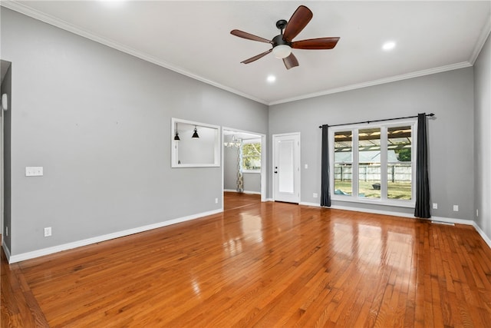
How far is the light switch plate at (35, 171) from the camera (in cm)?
298.4
